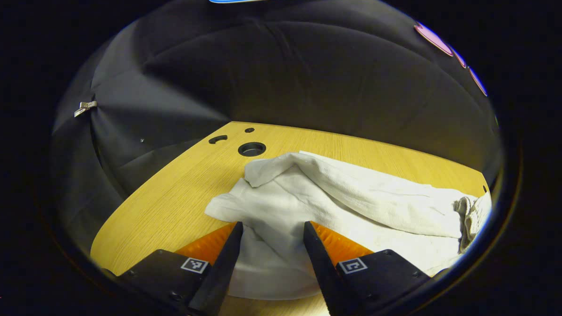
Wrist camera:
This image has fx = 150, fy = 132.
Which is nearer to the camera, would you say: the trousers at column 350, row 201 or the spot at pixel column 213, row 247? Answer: The spot at pixel column 213, row 247
